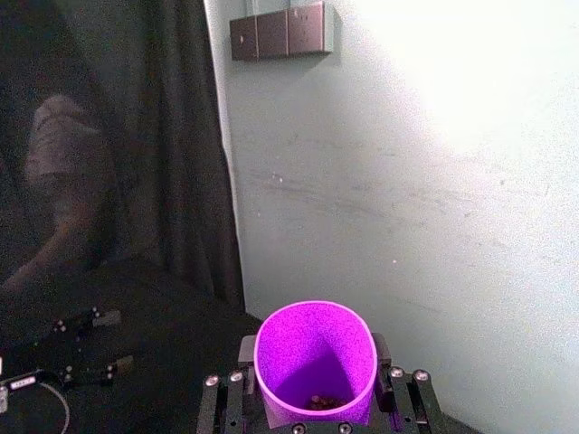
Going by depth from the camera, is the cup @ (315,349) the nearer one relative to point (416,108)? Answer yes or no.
yes
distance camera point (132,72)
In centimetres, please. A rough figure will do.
The camera sees point (132,72) at a depth of 84 cm.
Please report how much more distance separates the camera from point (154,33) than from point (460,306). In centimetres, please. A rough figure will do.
Relative to point (460,306), point (154,33) is further back by 12 cm.
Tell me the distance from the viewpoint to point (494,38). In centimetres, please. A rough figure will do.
The photo places point (494,38) at a depth of 55 cm.
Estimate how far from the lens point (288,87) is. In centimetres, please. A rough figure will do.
In this image, the depth of point (288,87) is roughly 83 cm.
